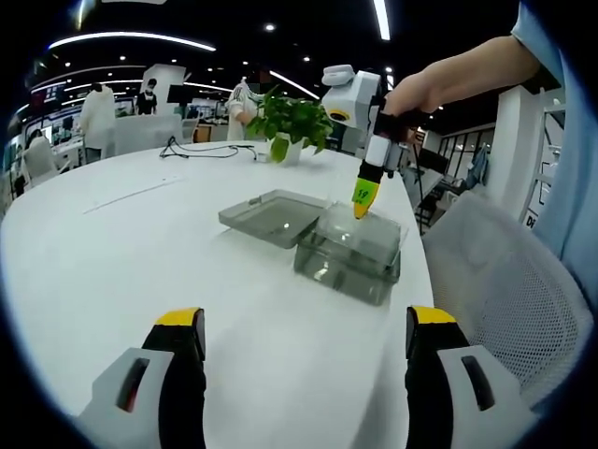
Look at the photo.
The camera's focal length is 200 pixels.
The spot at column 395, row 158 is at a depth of 20.3 centimetres.
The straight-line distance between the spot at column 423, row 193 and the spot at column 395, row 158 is 128.4 centimetres.
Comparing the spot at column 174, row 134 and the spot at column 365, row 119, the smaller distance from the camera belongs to the spot at column 365, row 119.
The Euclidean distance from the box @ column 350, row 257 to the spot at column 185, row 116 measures 409.0 centimetres.
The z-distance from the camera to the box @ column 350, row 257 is 19.8 centimetres.
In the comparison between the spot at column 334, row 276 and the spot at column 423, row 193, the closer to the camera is the spot at column 334, row 276.
